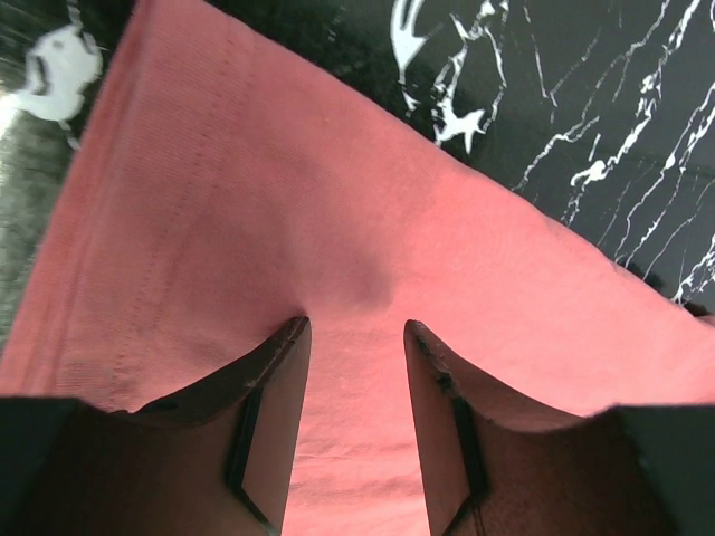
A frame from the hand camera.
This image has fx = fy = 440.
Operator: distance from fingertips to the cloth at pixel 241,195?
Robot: Around 59mm
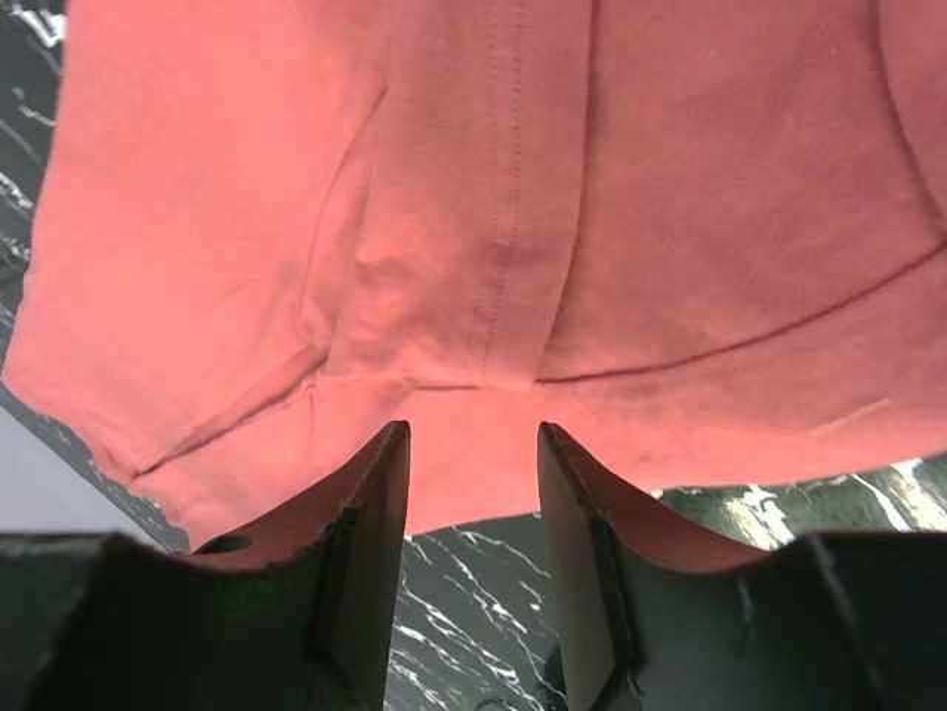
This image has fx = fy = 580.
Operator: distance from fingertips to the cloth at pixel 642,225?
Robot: Around 68mm
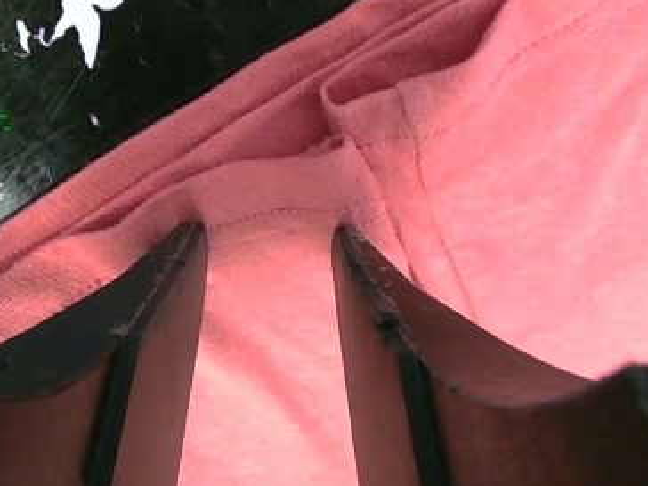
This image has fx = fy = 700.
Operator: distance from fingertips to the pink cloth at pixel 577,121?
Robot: Around 80mm
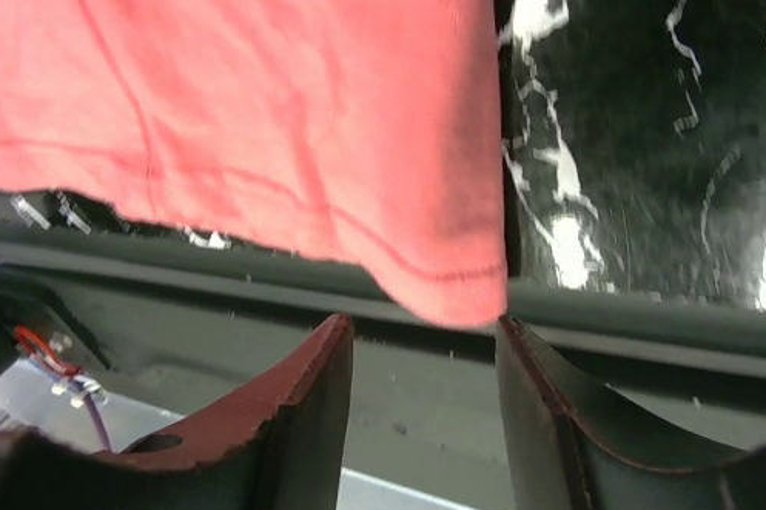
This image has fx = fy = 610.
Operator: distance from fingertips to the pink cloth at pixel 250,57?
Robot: Around 86mm
